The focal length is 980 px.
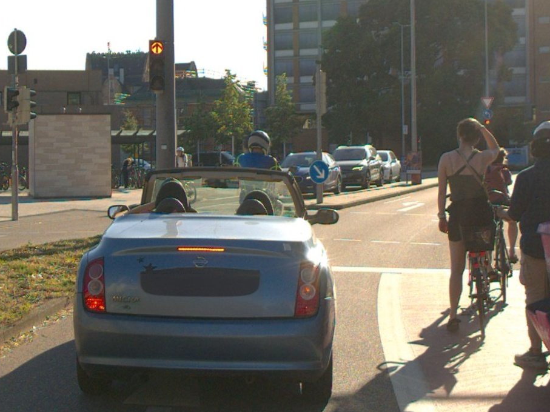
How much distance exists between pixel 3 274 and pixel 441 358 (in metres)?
5.32

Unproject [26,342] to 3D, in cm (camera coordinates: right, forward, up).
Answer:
(-202, 789, -106)

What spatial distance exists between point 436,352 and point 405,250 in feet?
26.1

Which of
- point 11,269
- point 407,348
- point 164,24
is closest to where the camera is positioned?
point 407,348

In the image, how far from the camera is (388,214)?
78.9ft

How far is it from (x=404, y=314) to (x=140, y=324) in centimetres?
444

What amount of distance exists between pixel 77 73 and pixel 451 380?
66893 mm

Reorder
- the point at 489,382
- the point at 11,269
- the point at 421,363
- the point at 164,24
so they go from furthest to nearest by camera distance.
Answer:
the point at 164,24 > the point at 11,269 > the point at 421,363 > the point at 489,382

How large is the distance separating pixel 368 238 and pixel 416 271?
470 centimetres

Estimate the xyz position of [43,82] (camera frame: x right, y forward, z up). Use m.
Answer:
(-16.97, 70.38, 8.58)

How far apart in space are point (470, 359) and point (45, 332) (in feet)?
11.5

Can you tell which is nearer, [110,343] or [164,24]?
[110,343]

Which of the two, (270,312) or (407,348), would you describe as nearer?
(270,312)

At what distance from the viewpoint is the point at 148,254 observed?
5857mm

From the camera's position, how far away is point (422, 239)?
58.8 feet

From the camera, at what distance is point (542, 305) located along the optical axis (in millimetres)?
7035

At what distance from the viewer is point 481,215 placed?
28.8 feet

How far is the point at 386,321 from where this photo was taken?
928 centimetres

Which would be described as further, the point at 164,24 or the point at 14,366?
the point at 164,24

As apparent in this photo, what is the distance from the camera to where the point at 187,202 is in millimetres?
7093

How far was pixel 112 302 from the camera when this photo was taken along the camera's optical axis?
19.2 feet

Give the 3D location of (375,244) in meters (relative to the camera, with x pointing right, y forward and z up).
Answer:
(1.68, 16.80, -0.61)

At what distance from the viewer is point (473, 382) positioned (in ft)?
22.7
